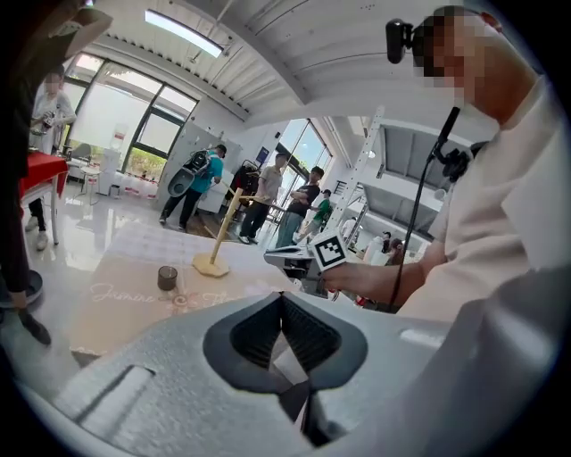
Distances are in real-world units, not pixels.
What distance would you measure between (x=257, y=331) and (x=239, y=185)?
11.528ft

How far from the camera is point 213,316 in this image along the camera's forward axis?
0.065 m

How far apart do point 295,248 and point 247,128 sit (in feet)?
12.358

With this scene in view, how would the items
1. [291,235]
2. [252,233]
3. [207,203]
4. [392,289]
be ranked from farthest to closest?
[207,203] → [252,233] → [291,235] → [392,289]

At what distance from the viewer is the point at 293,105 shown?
1877 mm

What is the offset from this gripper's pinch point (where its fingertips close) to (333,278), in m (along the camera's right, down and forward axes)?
(0.102, 0.064, 0.174)

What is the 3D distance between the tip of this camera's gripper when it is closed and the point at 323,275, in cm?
19.3

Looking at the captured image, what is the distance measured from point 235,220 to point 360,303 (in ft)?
9.891

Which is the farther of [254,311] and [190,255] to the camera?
[190,255]

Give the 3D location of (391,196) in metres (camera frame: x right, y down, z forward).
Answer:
(0.582, -0.166, 0.613)

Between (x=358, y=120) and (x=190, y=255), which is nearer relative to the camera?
(x=190, y=255)

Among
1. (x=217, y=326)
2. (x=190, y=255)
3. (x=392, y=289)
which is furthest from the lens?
(x=190, y=255)

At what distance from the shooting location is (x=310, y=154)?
16.368 ft

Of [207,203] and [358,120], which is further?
[358,120]

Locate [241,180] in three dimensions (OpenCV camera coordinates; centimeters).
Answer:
(-108.4, -117.3, 320.9)

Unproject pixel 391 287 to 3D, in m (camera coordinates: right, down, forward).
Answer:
(0.244, 0.139, 0.245)

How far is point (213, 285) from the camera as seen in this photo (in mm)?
422

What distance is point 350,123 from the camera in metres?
3.975

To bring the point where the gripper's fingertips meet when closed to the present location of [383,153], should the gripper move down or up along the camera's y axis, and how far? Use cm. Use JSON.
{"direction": "up", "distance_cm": 64.5}

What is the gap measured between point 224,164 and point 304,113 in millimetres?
2016

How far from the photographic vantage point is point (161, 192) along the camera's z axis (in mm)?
2046

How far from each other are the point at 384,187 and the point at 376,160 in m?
6.112

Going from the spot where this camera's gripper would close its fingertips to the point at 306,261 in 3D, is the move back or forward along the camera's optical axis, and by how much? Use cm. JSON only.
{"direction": "forward", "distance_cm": 17.7}

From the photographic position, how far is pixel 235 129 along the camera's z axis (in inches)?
107.53

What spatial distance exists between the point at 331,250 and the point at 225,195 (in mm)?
3506

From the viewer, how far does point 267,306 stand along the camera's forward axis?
0.085 meters

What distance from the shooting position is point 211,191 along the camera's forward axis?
275.9cm
